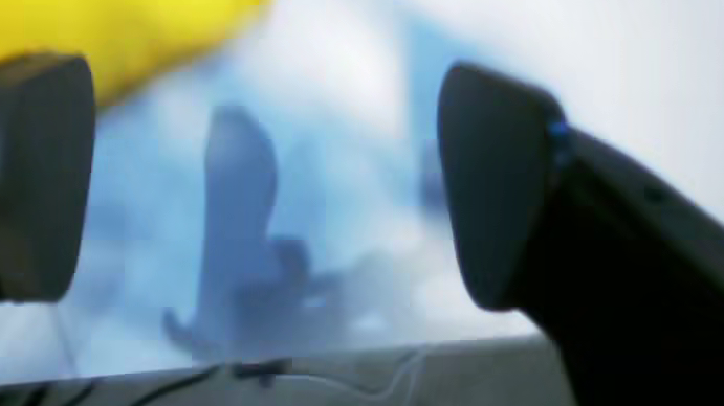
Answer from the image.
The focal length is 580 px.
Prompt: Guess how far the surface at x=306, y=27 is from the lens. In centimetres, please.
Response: 19.4 cm

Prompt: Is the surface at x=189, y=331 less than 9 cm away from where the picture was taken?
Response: No

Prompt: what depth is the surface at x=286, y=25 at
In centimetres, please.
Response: 19.4 cm

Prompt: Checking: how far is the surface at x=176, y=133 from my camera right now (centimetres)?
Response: 20.5 cm

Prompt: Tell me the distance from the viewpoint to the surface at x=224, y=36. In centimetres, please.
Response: 19.5 cm

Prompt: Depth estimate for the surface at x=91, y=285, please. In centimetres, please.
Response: 22.2 cm

